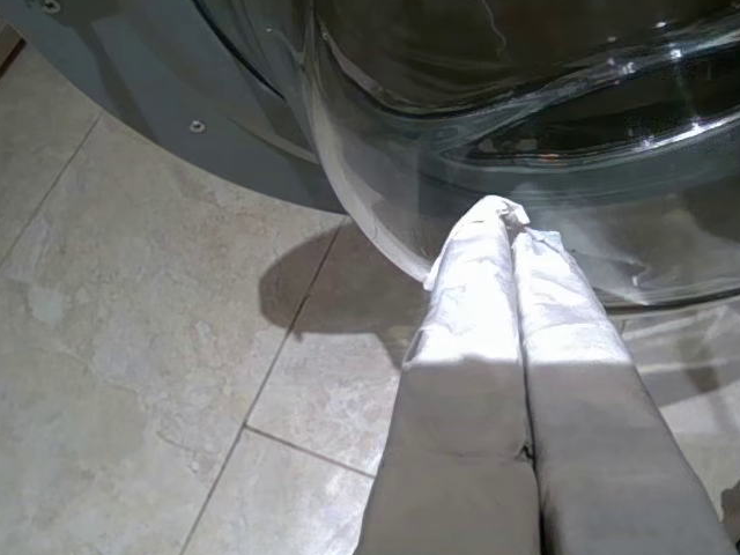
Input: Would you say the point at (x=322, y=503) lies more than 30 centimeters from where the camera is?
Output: Yes.
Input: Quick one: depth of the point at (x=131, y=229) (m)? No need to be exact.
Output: 0.87 meters.
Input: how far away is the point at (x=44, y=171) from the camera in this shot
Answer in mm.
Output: 914 millimeters.
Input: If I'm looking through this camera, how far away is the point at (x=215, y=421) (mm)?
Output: 774 millimeters.
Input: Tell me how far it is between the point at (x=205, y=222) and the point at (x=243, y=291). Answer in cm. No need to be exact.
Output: 10 centimeters.
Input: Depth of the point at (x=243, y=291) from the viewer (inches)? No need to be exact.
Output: 33 inches.
